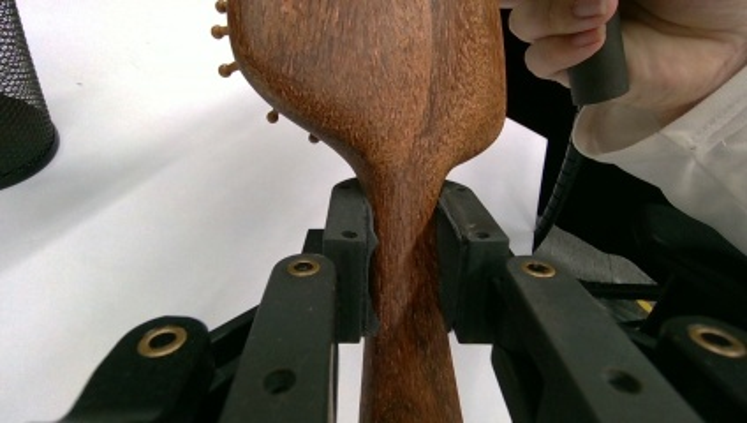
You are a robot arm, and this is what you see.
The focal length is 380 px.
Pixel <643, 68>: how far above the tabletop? 15.6 cm.
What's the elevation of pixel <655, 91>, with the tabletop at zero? 14.9 cm.
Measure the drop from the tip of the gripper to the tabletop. 11.8 cm.
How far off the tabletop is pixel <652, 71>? 15.6 cm.
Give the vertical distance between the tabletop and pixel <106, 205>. 0.0 cm.
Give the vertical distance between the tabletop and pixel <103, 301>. 0.0 cm.
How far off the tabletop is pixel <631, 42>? 16.3 cm.
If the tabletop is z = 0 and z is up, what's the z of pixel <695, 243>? 3.2 cm.
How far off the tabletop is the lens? 19.3 cm.
